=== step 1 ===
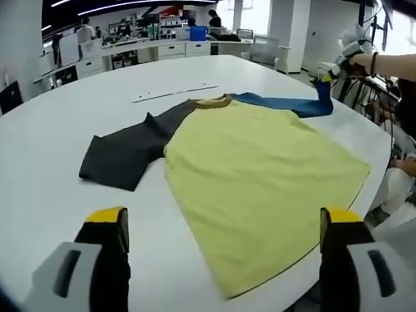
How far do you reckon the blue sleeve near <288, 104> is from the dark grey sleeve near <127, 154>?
about 0.454 m
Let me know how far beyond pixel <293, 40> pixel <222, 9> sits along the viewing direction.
about 1.596 m
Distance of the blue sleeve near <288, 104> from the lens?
about 0.469 m
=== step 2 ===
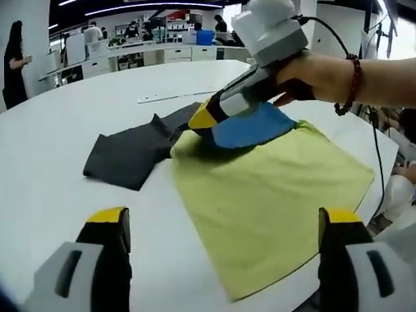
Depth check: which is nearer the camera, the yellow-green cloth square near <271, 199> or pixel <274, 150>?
the yellow-green cloth square near <271, 199>
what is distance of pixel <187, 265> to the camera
about 0.166 m
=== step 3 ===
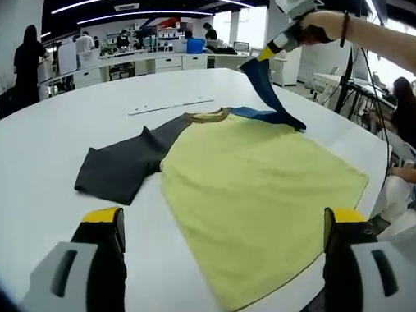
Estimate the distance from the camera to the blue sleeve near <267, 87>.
about 0.369 m
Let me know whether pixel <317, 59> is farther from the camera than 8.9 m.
nope
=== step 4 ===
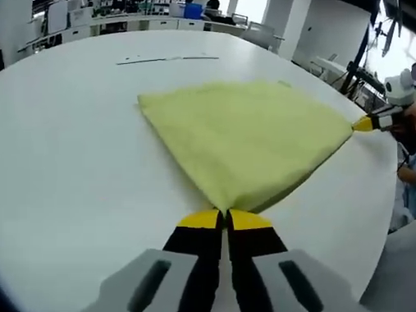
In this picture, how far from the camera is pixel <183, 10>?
about 1.918 m
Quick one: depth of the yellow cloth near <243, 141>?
about 0.192 m
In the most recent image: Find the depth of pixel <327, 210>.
about 0.149 m
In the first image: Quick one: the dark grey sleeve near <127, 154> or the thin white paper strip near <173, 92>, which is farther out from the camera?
the thin white paper strip
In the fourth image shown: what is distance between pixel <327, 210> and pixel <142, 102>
about 0.273 m
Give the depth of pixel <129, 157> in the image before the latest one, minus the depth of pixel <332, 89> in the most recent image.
-0.187 m
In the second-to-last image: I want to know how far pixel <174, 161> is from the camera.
about 0.311 m
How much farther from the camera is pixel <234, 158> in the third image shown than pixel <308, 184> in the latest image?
0.157 m
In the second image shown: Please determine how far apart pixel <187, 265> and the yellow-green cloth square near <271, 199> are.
about 0.144 m
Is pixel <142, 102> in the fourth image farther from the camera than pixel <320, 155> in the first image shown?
nope
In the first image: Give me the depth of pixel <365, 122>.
about 0.425 m
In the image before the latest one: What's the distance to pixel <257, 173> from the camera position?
about 0.294 m
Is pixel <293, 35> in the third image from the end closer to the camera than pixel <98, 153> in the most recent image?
yep
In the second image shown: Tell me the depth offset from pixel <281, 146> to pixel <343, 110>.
about -0.181 m
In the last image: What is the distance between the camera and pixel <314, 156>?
about 0.196 m
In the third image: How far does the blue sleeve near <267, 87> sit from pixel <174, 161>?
about 0.270 m
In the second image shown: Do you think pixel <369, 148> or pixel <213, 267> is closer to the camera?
pixel <213, 267>
